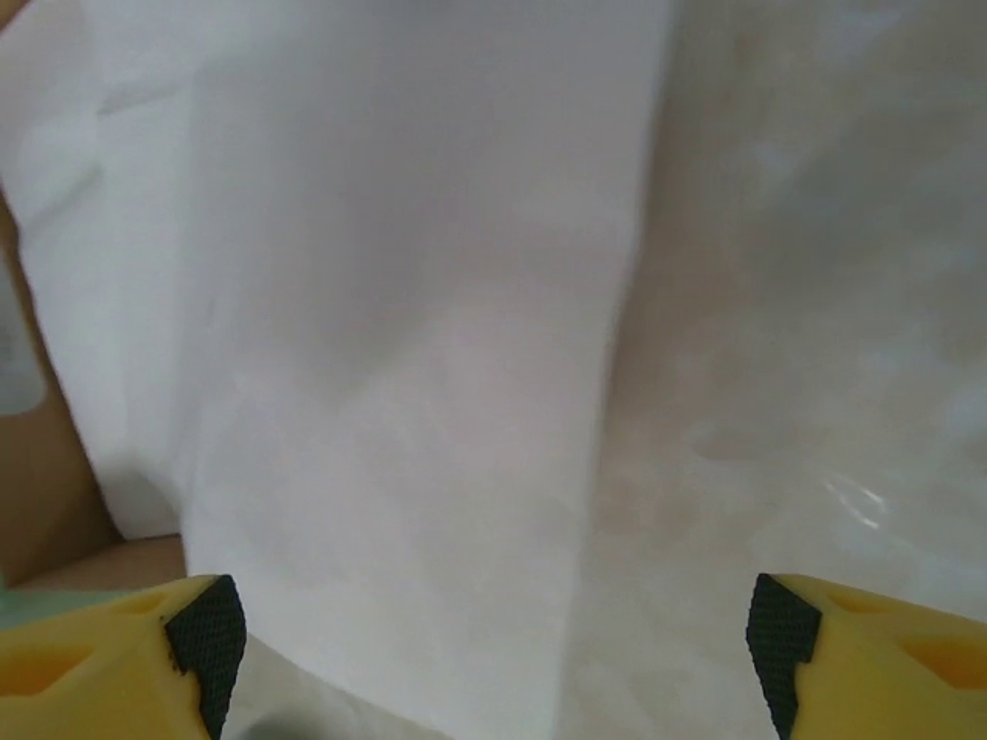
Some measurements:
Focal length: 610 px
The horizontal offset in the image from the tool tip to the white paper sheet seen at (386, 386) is 3.1 centimetres to the left.
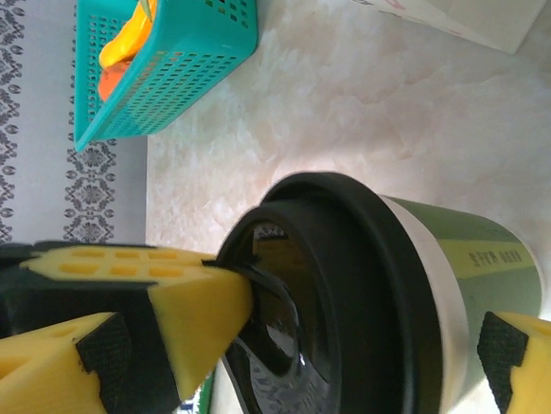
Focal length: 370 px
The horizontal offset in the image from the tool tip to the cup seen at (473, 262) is 5.3 centimetres to the right.
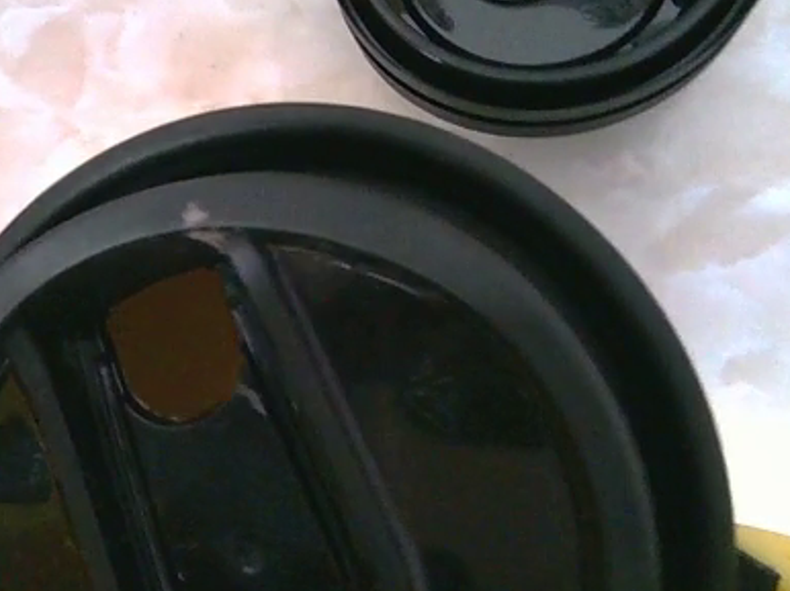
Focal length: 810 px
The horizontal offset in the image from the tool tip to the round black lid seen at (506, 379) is 2.2 centimetres to the right.
